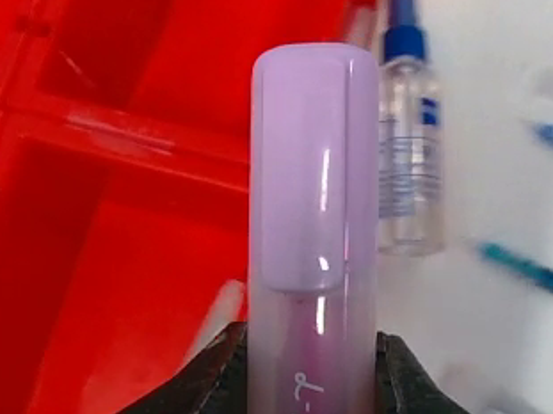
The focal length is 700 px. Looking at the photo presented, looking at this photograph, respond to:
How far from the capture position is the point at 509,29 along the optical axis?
0.350 m

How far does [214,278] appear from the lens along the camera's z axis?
13.13 inches

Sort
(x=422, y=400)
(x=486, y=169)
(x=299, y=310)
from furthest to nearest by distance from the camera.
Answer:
(x=486, y=169) → (x=299, y=310) → (x=422, y=400)

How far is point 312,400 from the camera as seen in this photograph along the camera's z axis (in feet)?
0.395

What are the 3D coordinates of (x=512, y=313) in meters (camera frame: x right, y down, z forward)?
(0.109, 0.049, 0.310)

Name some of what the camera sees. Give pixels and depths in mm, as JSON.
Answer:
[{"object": "red bins", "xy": [41, 105], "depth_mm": 287}, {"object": "blue-capped glue tube", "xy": [409, 159], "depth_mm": 310}]

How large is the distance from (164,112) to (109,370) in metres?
0.130

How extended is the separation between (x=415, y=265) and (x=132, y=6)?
0.182 meters

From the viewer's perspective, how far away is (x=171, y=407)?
0.324ft

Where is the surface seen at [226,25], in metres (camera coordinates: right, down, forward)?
(-0.025, -0.092, 0.371)

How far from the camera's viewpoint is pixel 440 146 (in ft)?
1.097

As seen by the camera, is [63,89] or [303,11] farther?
[303,11]

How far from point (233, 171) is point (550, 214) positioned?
155 millimetres

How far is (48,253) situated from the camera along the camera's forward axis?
0.319 meters

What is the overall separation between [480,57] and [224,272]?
165 millimetres

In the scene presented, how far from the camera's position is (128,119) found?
0.279 metres

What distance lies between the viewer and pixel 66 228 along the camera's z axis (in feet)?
1.072

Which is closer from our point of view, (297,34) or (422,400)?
(422,400)
